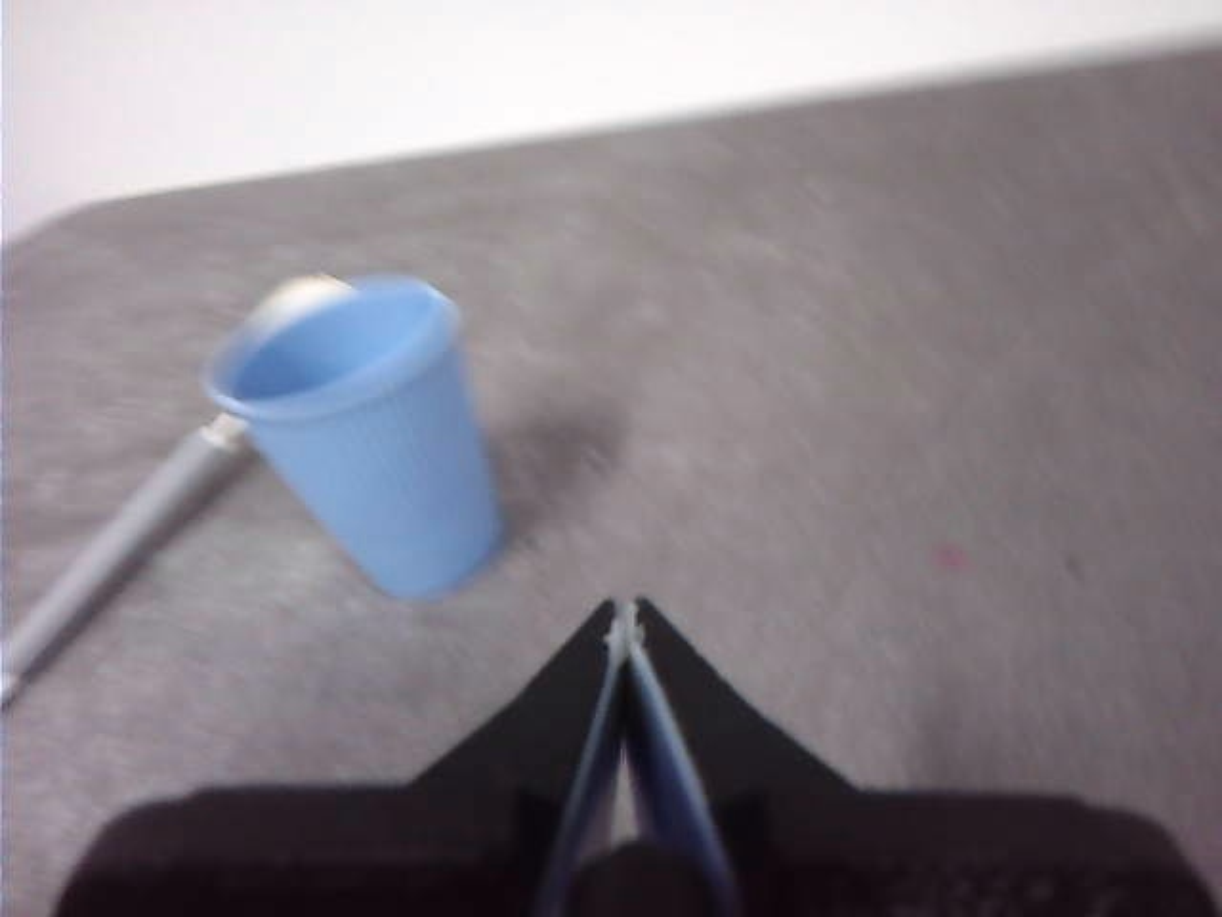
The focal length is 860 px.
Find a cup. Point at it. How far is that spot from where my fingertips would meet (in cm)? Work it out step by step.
Where the fingertips would meet: at (625, 621), depth ≈ 13.4 cm
Cup: at (350, 392), depth ≈ 25.4 cm
Ahead = object depth - fingertip depth = 25.4 - 13.4 = 12.0 cm
Right of the fingertips ≈ -8.1 cm
Down from the fingertips ≈ -4.5 cm
Total distance = sqrt(ahead^2 + right^2 + down^2) = sqrt(12.0^2 + (-8.1)^2 + (-4.5)^2) = 15.2 cm
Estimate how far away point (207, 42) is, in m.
0.77
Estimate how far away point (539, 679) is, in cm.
10.2
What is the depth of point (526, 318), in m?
0.50
